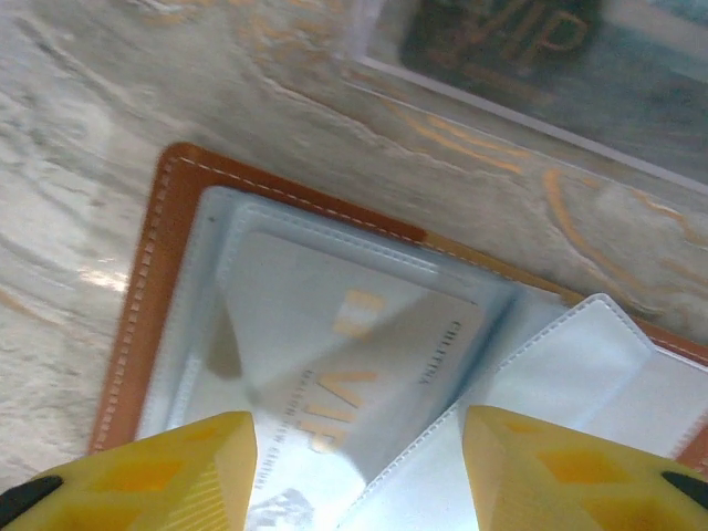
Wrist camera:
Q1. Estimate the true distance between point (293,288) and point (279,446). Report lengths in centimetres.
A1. 4.2 centimetres.

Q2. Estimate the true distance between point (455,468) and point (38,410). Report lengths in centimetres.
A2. 11.1 centimetres.

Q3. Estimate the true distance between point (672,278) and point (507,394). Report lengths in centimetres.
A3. 5.1 centimetres.

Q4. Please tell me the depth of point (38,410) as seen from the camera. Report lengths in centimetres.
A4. 11.3 centimetres.

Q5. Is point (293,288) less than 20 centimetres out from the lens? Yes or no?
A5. Yes.

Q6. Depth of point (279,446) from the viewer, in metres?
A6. 0.107 metres.

